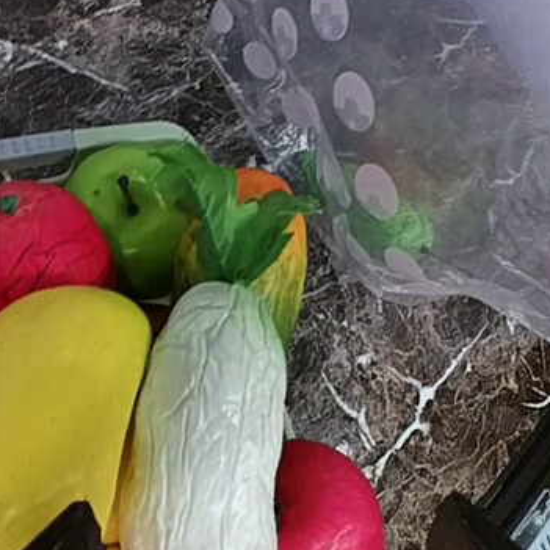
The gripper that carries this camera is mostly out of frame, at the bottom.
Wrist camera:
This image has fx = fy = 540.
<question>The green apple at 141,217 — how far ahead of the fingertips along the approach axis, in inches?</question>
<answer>That'd be 6.4 inches.</answer>
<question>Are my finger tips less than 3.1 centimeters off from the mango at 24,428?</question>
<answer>no</answer>
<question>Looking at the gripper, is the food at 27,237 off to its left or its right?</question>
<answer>Left, judging by the image.</answer>
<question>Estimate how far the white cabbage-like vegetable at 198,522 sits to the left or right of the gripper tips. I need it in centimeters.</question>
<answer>2.0 centimeters to the left to line up with the white cabbage-like vegetable at 198,522.</answer>
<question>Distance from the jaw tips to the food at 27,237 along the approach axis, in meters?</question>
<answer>0.094 meters forward.</answer>
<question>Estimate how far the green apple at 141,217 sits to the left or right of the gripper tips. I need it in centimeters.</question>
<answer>About 5.5 centimeters to the left, I think.</answer>
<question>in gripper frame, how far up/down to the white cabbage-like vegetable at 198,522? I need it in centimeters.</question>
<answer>The up/down offset of the white cabbage-like vegetable at 198,522 from the tool axis, in the end effector's frame, is 4.7 centimeters down.</answer>
